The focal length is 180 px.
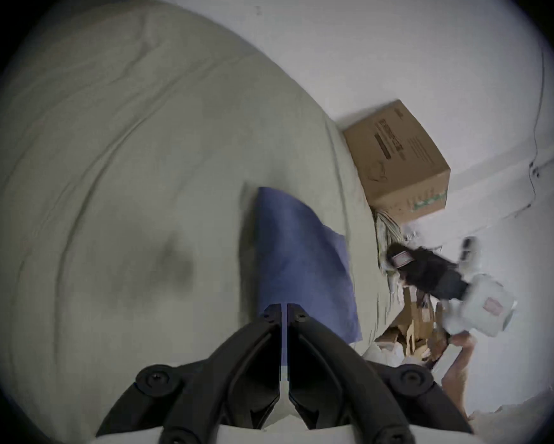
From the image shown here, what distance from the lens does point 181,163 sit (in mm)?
177

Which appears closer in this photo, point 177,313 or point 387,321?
point 177,313

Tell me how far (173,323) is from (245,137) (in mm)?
274

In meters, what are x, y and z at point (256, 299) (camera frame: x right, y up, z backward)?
(-0.024, -0.086, -0.188)

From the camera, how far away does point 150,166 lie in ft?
0.490

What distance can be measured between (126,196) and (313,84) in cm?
108.1

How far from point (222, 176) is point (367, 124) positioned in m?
1.191

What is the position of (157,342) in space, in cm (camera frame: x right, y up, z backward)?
(-9.6, -9.3, -10.1)

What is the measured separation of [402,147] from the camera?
2.624 feet

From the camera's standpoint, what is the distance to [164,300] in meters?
0.121

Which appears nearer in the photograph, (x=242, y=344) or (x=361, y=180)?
(x=242, y=344)

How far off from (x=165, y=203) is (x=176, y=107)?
5.87 inches

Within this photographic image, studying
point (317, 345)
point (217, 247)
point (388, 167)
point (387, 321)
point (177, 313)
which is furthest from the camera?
point (388, 167)

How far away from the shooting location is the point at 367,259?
535 mm

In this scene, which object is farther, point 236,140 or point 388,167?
point 388,167

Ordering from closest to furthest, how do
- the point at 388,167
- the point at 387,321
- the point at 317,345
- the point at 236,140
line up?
the point at 317,345 → the point at 236,140 → the point at 387,321 → the point at 388,167

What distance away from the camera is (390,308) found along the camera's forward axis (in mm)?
610

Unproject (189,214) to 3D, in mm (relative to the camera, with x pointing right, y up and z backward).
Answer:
(-87, 8, -168)

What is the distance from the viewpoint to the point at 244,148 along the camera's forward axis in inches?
10.46

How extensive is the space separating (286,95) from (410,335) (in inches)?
71.90

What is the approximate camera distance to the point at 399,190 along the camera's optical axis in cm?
77.6

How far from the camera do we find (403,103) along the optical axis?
0.854 m

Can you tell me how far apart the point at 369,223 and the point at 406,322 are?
0.959 meters
